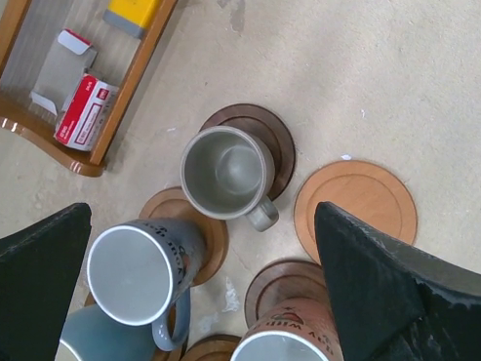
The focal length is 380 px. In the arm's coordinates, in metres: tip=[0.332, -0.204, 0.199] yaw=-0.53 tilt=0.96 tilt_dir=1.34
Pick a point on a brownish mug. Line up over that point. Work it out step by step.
Brownish mug: at (276, 354)
Going straight down, the gripper lands at: (293, 191)
Error right in the image ≈ 0.003 m
Error up in the image ≈ -0.100 m
Image right, in the arm's axes = (cos(yaw), sin(yaw)) = (cos(-0.53), sin(-0.53)) = (0.863, -0.506)
Image up, in the arm's axes = (-sin(yaw), cos(yaw)) = (0.506, 0.863)
Move = error right × image right + error up × image up = 0.003 × (0.863, -0.506) + (-0.100) × (0.506, 0.863) = (-0.048, -0.088) m
New position = tip + move = (0.332, -0.204) + (-0.048, -0.088) = (0.284, -0.292) m
Length of the move = √((-0.048)² + (-0.088)²) = 0.100 m
Already lined up (within 0.02 m)? 0.100 ≥ 0.02, so no
